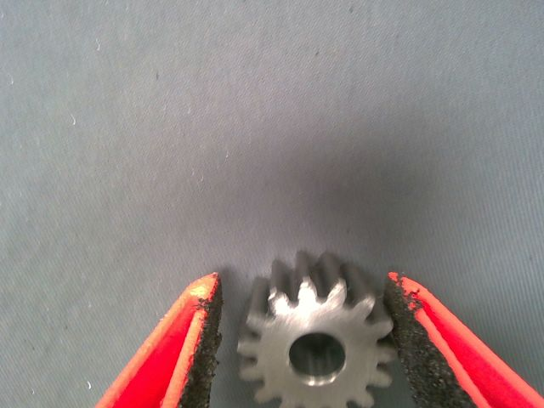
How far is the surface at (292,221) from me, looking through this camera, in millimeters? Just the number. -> 103
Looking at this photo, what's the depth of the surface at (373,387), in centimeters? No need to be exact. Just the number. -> 11
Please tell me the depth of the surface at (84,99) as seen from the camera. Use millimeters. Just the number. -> 96
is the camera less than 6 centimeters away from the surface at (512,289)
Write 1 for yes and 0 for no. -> 0
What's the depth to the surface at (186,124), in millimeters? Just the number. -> 97
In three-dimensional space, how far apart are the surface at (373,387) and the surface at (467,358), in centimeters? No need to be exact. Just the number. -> 6
